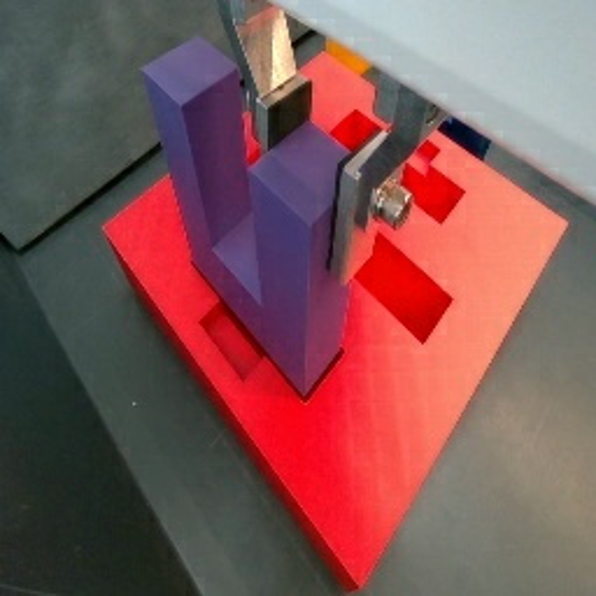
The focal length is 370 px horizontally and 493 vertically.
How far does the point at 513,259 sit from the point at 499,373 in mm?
64

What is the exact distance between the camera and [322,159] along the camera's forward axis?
0.435ft

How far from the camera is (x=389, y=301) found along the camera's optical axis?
272mm

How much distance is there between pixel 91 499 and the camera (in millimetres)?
190

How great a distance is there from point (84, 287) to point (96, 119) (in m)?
0.122

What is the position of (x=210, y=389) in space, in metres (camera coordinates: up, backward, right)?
(-0.041, -0.224, -0.049)

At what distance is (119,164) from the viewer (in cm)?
34.4

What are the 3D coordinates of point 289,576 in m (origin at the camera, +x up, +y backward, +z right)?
(-0.119, -0.209, -0.001)

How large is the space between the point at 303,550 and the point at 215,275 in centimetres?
13.2

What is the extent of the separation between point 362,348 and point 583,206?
26.6cm

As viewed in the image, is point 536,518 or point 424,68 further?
point 536,518

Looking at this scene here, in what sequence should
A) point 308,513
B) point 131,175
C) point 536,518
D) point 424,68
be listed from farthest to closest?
1. point 131,175
2. point 536,518
3. point 308,513
4. point 424,68

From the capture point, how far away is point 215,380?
8.02 inches

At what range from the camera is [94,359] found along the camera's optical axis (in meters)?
0.268

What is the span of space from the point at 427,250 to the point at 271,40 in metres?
0.156

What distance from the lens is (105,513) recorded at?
7.51 inches

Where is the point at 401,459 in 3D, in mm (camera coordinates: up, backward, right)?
(-61, -184, 56)

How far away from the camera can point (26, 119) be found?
0.996 ft

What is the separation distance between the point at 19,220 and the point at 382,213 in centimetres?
32.2

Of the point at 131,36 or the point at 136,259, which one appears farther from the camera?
the point at 131,36

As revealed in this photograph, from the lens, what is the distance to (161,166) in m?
0.356

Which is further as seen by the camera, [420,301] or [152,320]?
[152,320]

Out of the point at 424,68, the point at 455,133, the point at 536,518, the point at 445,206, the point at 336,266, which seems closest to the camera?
the point at 424,68
